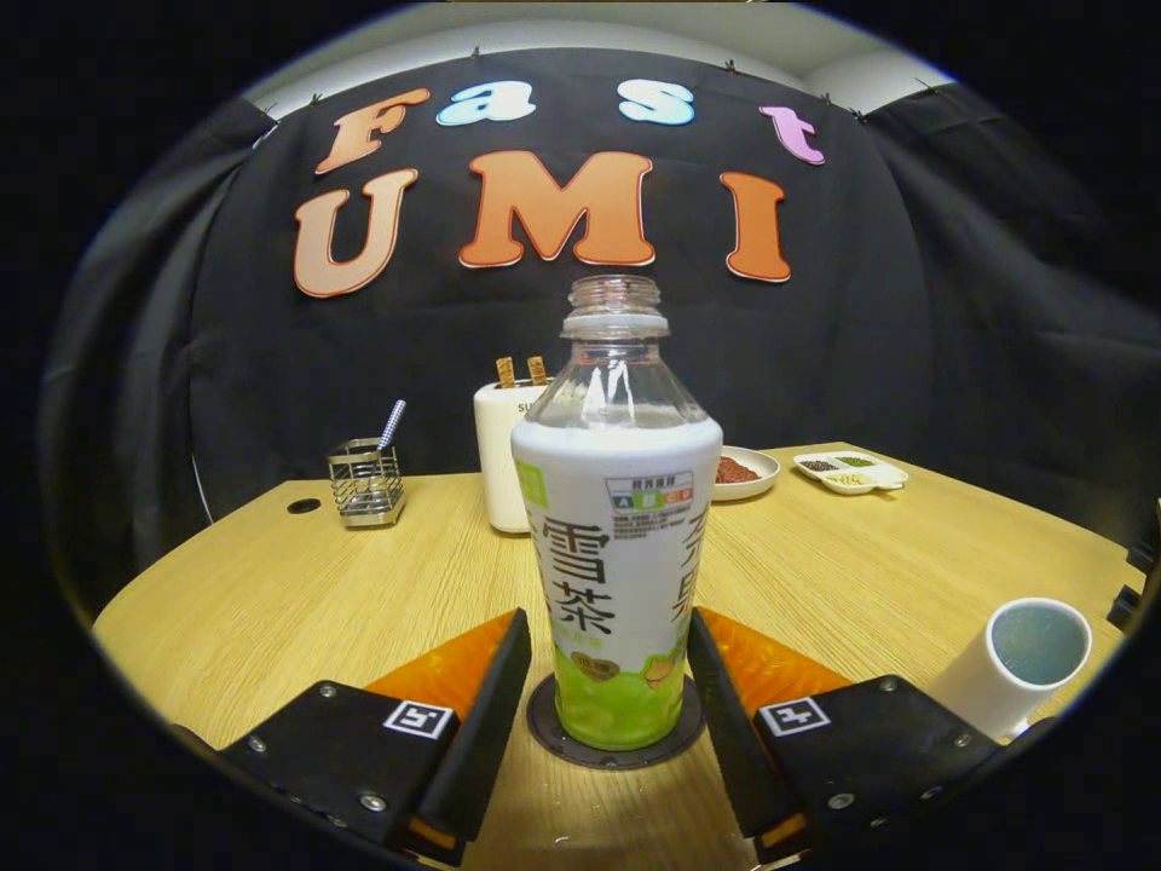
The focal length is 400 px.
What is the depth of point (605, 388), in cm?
9.8
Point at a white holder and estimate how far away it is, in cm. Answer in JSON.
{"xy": [497, 466], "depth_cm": 35.9}
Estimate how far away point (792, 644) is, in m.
0.207
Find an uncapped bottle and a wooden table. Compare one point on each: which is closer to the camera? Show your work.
Uncapped bottle: pixel (618, 532), depth ≈ 9.4 cm
Wooden table: pixel (308, 605), depth ≈ 23.0 cm
Comparison: 9.4 < 23.0
Answer: uncapped bottle
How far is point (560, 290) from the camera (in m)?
0.599
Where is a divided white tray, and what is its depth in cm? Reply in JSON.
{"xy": [850, 472], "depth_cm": 49.0}
